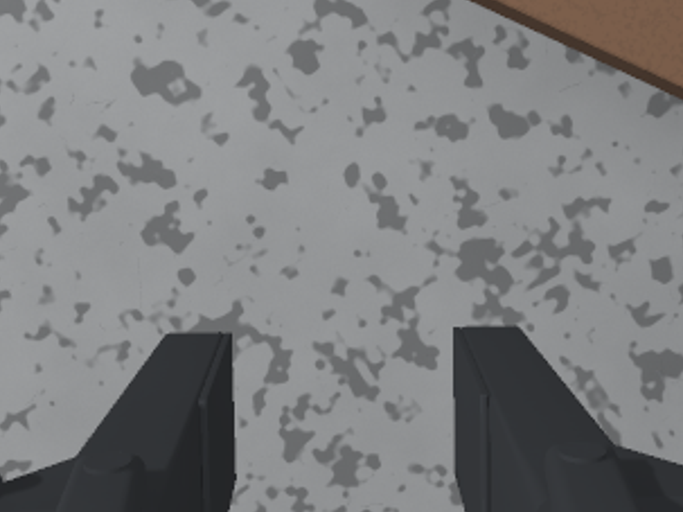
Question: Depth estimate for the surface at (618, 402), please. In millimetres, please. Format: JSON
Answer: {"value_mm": 378}

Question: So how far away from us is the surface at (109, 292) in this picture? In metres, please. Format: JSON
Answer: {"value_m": 0.368}

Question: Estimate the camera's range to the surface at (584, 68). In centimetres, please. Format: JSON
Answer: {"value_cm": 36.2}

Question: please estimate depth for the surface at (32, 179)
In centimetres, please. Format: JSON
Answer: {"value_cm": 36.2}

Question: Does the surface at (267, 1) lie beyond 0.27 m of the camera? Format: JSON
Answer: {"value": true}

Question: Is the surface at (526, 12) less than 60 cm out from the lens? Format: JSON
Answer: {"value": true}

